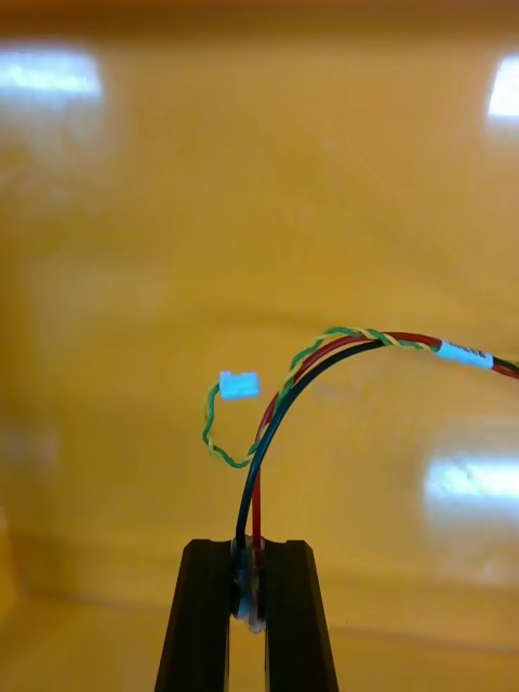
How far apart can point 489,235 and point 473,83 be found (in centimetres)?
4.5

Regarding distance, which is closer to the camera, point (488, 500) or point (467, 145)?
point (467, 145)

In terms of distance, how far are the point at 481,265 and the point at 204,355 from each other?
4.07 inches

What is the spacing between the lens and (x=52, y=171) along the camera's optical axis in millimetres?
147

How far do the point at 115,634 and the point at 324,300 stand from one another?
206mm

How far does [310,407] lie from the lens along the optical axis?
0.171m

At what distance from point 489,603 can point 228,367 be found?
0.553ft

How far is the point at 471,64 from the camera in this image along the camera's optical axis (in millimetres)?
122

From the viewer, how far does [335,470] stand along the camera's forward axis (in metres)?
0.181

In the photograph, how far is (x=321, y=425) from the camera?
17.3cm

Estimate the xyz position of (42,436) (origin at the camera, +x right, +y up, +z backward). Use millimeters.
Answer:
(-94, -41, -192)

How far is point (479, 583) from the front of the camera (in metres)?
0.195

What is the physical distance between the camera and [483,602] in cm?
19.9

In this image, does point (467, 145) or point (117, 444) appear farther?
point (117, 444)

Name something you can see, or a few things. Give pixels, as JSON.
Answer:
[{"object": "cable", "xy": [257, 465]}]

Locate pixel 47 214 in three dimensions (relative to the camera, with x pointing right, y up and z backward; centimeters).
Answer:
(-7.3, 4.7, -15.3)

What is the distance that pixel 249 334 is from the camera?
162mm

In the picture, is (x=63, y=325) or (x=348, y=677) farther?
(x=348, y=677)
